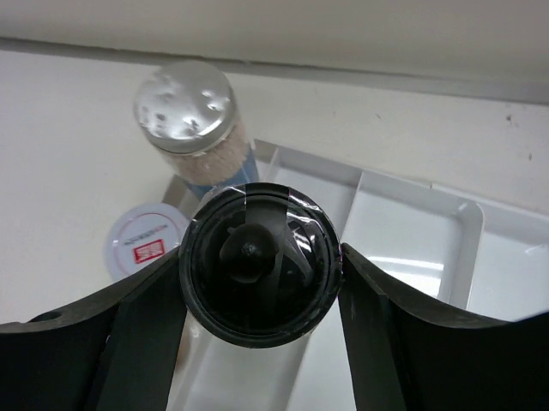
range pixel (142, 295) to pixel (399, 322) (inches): 2.6
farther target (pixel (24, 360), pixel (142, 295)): pixel (142, 295)
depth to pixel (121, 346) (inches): 3.2
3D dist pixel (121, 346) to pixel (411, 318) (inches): 2.6
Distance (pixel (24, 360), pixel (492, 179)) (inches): 14.5
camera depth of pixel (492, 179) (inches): 12.6
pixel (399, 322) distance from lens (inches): 2.8
